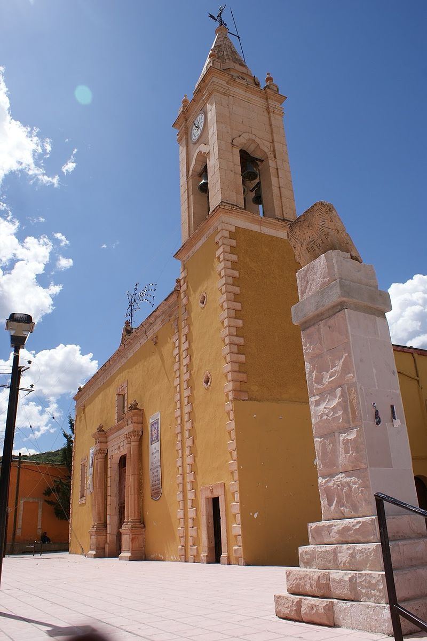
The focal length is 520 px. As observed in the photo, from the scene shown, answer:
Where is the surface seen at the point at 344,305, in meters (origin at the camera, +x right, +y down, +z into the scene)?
(1.10, -0.12, 4.39)

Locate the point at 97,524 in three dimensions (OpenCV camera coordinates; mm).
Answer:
(-4115, 7236, 18422)

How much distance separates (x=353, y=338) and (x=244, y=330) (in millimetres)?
7490

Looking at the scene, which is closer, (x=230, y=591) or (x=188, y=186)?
(x=230, y=591)

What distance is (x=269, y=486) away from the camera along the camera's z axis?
1065 cm

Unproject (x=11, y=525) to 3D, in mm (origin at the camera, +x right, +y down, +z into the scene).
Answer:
(-10878, 11050, 27984)

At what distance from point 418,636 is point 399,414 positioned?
1.59 meters

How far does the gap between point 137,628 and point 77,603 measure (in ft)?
7.07

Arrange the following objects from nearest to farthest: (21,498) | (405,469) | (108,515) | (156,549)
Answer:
(405,469)
(156,549)
(108,515)
(21,498)

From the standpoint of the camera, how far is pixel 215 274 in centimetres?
1258

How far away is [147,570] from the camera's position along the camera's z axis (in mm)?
10484

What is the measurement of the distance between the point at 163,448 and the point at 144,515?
2.37 meters

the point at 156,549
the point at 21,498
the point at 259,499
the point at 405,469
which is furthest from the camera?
the point at 21,498

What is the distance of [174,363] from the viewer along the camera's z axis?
46.6ft

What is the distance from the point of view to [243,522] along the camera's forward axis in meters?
10.1

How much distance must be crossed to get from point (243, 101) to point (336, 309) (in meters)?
12.2

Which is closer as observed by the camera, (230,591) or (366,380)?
(366,380)

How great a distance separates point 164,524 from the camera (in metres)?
13.6

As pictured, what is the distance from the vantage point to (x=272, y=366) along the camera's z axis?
1184 cm

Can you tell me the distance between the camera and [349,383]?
4.17m

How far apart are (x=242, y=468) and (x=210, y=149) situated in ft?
27.7

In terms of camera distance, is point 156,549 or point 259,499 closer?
point 259,499

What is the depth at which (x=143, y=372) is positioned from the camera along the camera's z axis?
16.8 meters
